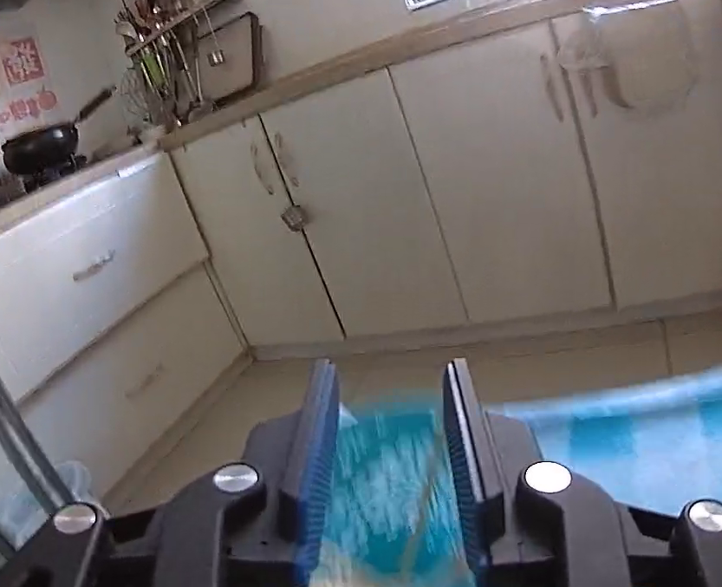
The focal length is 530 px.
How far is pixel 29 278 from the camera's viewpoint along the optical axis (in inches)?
40.06

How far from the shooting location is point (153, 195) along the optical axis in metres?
1.37

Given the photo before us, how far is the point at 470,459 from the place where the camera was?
3.31 inches

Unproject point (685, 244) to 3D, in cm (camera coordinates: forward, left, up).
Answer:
(100.8, -70.7, 9.4)

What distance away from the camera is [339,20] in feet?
5.19

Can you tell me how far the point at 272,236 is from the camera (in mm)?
1433

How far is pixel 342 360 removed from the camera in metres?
1.55

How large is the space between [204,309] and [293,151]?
22.22 inches

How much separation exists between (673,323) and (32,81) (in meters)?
2.16

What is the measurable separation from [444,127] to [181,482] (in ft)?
3.53

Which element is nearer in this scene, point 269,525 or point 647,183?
point 269,525

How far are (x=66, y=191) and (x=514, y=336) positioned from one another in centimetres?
117.0

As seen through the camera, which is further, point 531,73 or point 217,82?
point 217,82

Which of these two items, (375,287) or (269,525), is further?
(375,287)

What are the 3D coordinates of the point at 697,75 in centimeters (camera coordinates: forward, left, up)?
(78.1, -62.2, 39.5)

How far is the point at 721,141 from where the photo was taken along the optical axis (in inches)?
34.15

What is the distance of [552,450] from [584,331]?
91.5cm

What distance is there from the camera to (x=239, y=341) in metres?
1.67

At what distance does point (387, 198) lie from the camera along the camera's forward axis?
125.2 centimetres

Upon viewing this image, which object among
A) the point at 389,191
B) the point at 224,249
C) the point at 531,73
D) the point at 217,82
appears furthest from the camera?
the point at 217,82

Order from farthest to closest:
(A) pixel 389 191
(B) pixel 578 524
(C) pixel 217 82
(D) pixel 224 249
1. (C) pixel 217 82
2. (D) pixel 224 249
3. (A) pixel 389 191
4. (B) pixel 578 524

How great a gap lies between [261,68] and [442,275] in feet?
3.33

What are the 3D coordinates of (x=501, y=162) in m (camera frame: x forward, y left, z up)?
(1.097, -0.303, 0.281)
